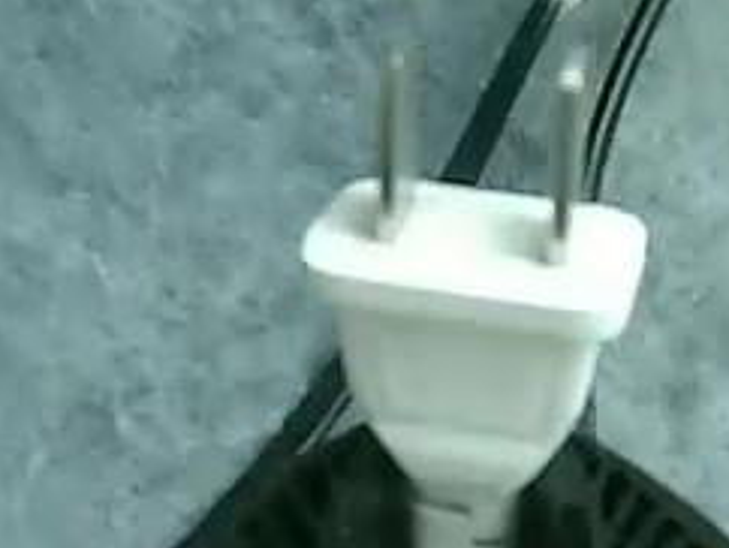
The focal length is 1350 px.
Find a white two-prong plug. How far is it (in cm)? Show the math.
Position in the image: (480, 302)
Edges: (306, 261), (592, 381)
Size in the image = √((592 - 306)² + (381 - 261)²) = 310 px
Actual size ≈ 2.3 cm
Distance from the camera = focal length · actual size / size in the image = 1350 · 2.3 / 310 = 10.0 cm
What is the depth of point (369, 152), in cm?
17.5
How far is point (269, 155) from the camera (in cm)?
17.2
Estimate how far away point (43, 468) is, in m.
0.167
